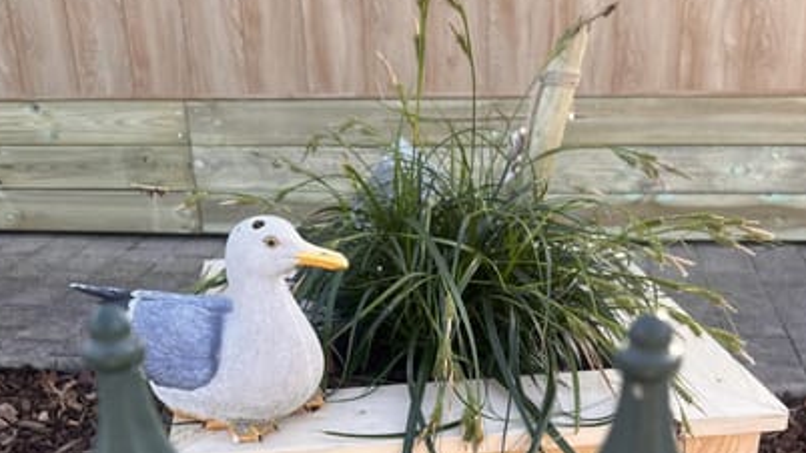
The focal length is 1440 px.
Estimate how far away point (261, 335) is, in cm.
140.5
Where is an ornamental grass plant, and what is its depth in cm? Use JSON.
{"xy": [486, 269], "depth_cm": 161.7}
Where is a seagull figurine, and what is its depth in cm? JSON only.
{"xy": [235, 333], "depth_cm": 141.3}
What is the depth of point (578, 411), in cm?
147.1
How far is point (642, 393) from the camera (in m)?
0.848
